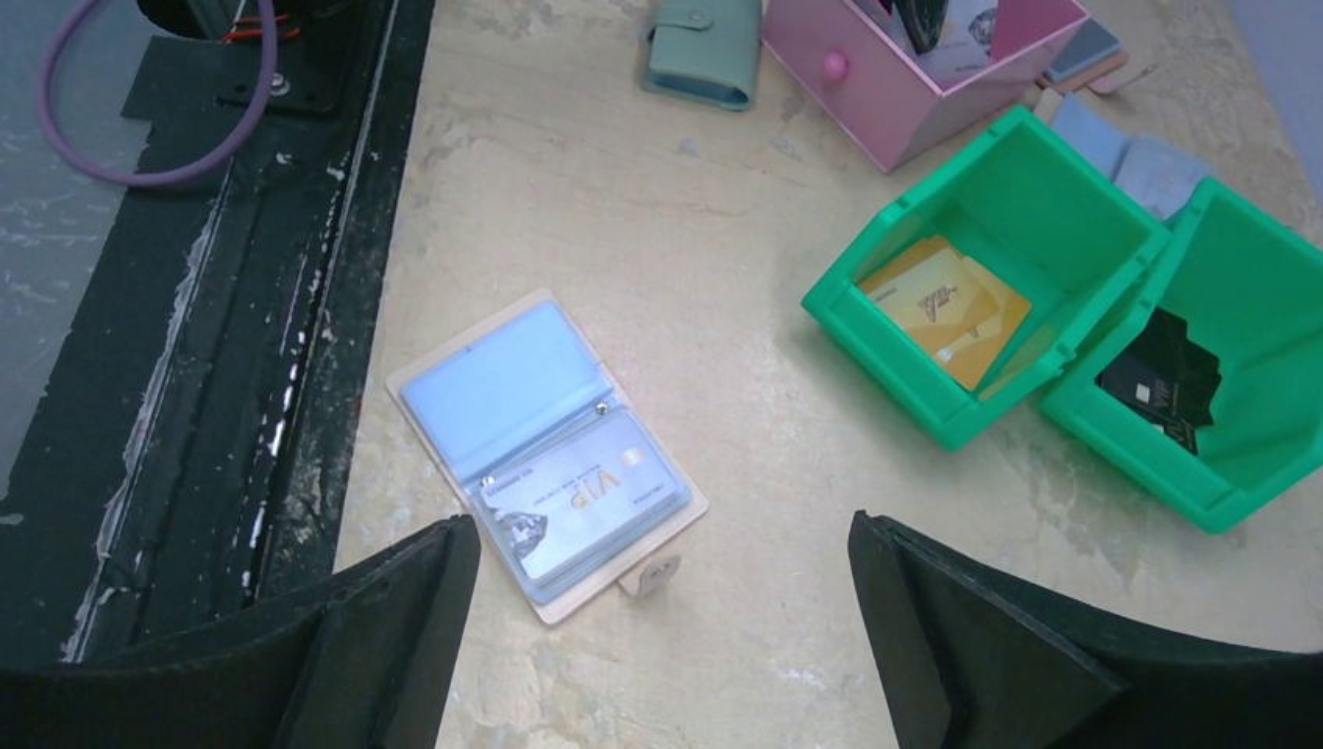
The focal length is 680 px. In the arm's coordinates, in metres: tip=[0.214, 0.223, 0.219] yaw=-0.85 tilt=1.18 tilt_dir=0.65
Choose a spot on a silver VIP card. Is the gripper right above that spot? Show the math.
Silver VIP card: pixel (585, 496)
Spot straight below the gripper: (597, 636)
Offset right in the image: about -0.010 m
Offset up in the image: about 0.065 m
Image right, in the arm's axes = (cos(yaw), sin(yaw)) = (cos(-0.85), sin(-0.85)) = (0.660, -0.751)
Image up, in the arm's axes = (-sin(yaw), cos(yaw)) = (0.751, 0.660)
Move = offset right * image right + offset up * image up = -0.010 * (0.660, -0.751) + 0.065 * (0.751, 0.660) = (0.042, 0.050) m
Target = tip + move = (0.214, 0.223) + (0.042, 0.050) = (0.256, 0.273) m
Length of the move = sqrt(0.042^2 + 0.050^2) = 0.065 m
Lined up (within 0.02 m)? 0.065 >= 0.02, so no
